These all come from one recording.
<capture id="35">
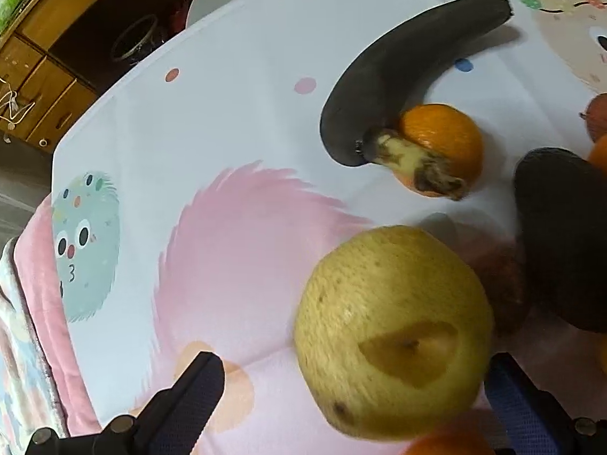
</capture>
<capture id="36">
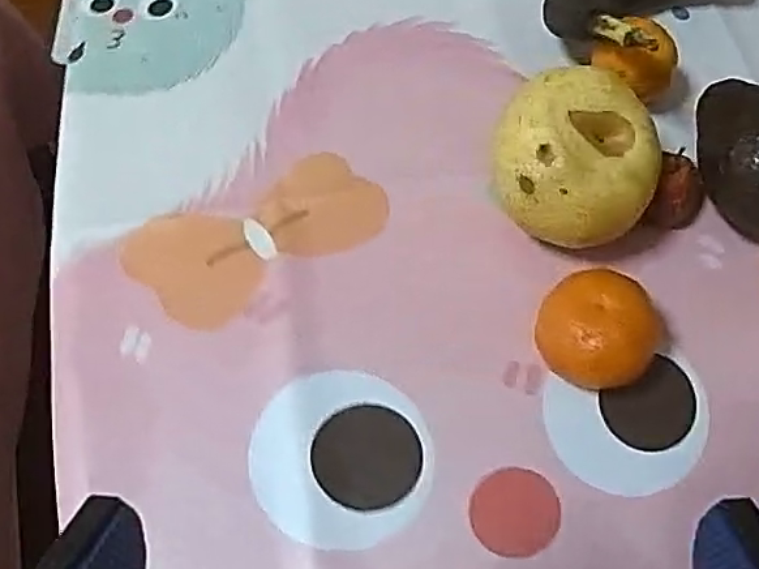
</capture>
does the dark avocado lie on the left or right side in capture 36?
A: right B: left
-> A
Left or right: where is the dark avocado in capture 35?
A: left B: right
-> B
